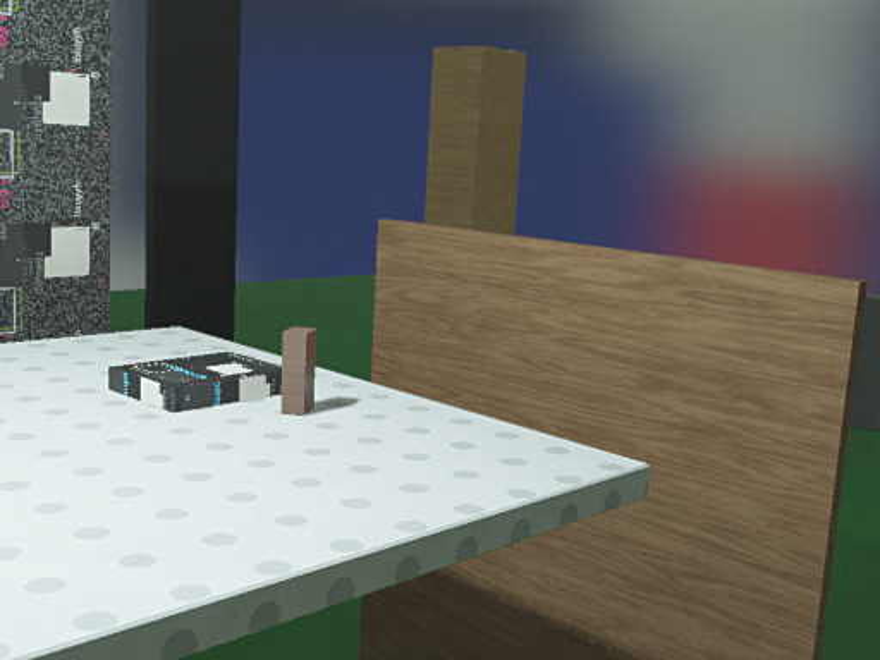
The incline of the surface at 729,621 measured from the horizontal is 90°.
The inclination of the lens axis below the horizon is 10°.
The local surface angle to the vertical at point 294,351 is 0°.
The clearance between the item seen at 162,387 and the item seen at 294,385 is 4 centimetres.
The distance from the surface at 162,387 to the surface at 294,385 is 12 centimetres.
